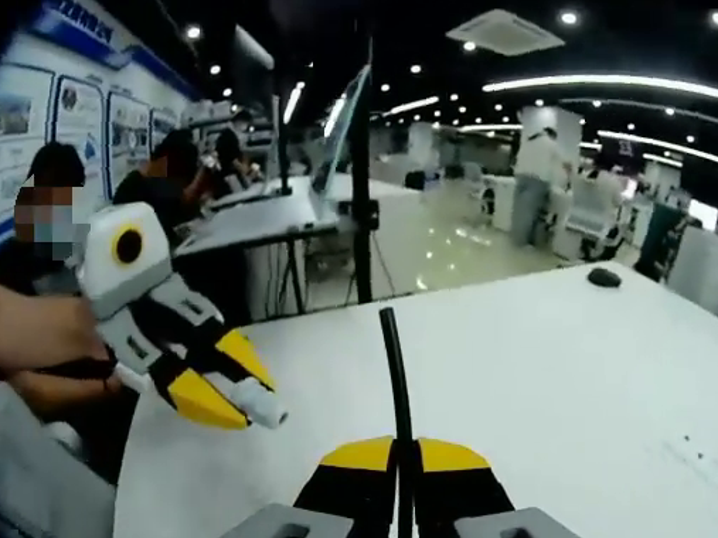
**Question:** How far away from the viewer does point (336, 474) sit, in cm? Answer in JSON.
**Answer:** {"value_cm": 7}

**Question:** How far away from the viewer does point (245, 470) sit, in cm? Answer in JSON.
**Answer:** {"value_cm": 22}

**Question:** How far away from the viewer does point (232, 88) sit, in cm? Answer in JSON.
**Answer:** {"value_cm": 99}

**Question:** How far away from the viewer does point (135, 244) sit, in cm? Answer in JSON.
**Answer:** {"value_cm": 17}

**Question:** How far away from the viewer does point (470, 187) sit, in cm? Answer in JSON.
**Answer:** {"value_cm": 445}

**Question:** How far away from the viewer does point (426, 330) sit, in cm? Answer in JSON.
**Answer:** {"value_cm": 43}

